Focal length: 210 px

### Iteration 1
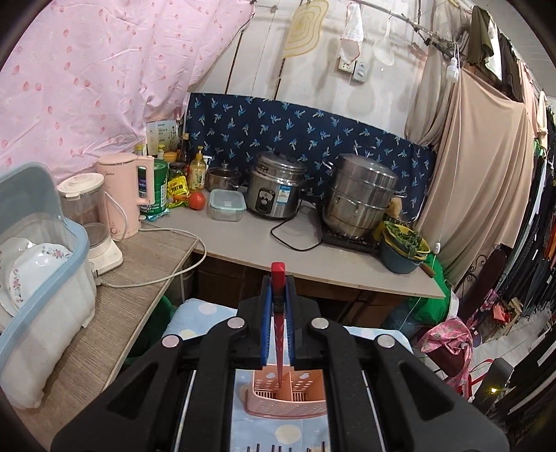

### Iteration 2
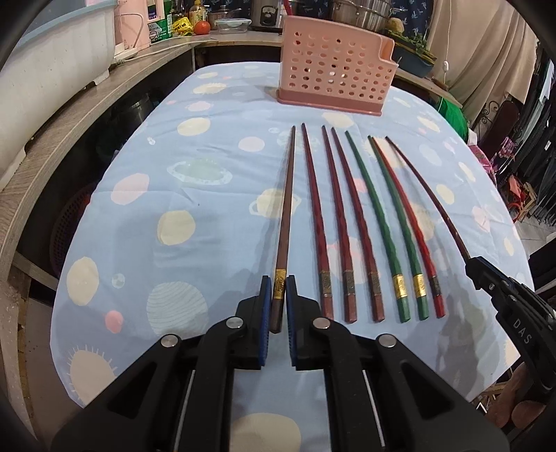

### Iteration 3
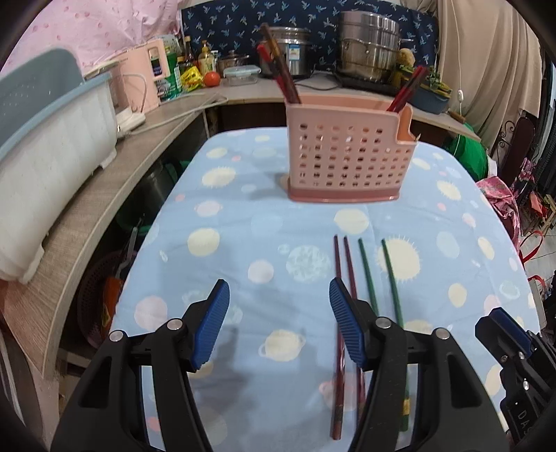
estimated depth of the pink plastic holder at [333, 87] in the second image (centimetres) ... 26.5
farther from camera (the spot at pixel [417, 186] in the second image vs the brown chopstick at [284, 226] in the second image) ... spot at pixel [417, 186] in the second image
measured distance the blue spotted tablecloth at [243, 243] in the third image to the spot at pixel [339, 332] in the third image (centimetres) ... 15.4
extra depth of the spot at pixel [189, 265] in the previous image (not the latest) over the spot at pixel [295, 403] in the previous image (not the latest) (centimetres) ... 4.5
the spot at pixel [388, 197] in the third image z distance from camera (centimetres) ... 30.6
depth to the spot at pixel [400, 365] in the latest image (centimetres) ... 4.9
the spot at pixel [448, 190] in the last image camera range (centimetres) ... 32.4
